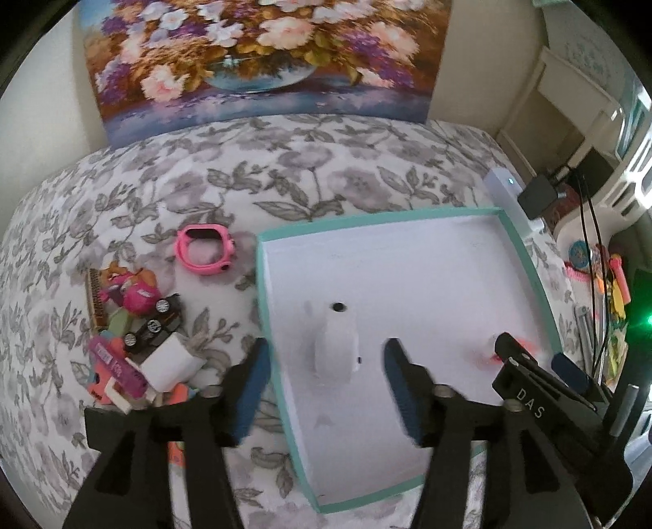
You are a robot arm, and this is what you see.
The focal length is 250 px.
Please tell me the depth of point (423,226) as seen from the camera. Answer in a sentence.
Point (423,226) is at a depth of 24.4 cm.
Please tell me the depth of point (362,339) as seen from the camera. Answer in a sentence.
Point (362,339) is at a depth of 20.2 cm.
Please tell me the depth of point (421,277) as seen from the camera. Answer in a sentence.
Point (421,277) is at a depth of 23.0 cm.
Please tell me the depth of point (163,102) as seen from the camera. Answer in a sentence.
Point (163,102) is at a depth of 26.6 cm.
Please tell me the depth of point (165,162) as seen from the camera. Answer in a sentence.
Point (165,162) is at a depth of 28.0 cm.
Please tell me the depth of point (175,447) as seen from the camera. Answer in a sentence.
Point (175,447) is at a depth of 13.7 cm.
